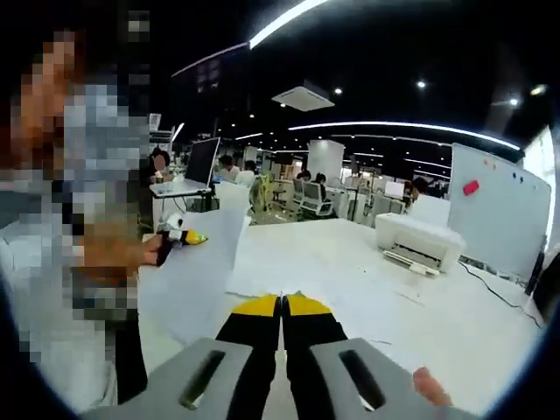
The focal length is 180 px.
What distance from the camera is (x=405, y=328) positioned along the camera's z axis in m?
0.26

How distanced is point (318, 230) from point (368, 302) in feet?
1.81

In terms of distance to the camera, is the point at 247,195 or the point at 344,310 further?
the point at 247,195

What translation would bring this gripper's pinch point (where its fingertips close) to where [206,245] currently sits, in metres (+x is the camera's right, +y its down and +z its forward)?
(-0.175, 0.018, 0.248)

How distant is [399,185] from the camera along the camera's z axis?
2612mm

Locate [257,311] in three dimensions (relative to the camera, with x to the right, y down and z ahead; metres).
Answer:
(-0.012, 0.052, 0.086)

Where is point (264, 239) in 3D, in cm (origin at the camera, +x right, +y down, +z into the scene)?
(-6.2, 10.5, 70.3)

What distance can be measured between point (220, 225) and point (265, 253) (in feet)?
0.76

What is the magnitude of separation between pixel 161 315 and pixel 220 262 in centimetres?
16.6

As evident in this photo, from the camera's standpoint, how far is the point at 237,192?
228.2cm

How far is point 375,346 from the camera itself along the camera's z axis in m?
0.23

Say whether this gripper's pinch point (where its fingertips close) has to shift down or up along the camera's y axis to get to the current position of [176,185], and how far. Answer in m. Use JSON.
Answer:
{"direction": "up", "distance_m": 0.197}

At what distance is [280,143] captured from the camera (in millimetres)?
5117

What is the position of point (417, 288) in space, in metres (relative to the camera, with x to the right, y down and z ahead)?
(0.418, 0.232, 0.409)

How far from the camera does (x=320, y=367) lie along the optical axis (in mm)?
44

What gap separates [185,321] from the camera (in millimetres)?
250

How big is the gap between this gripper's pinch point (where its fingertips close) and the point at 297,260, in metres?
0.44

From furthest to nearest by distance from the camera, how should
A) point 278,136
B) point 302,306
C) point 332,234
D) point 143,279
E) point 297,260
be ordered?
1. point 278,136
2. point 332,234
3. point 297,260
4. point 143,279
5. point 302,306

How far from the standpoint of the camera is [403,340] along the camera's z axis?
0.751ft

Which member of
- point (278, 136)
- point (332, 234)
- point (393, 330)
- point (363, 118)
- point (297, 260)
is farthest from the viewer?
point (278, 136)

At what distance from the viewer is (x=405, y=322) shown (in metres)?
0.28

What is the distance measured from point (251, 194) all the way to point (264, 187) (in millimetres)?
233

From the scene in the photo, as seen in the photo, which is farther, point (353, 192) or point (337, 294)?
point (353, 192)

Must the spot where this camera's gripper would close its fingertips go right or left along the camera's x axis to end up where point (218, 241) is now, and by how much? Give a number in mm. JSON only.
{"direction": "left", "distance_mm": 143}

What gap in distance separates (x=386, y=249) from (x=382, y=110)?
144.87 inches

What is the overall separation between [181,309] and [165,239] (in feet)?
0.62

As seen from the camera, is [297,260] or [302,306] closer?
[302,306]
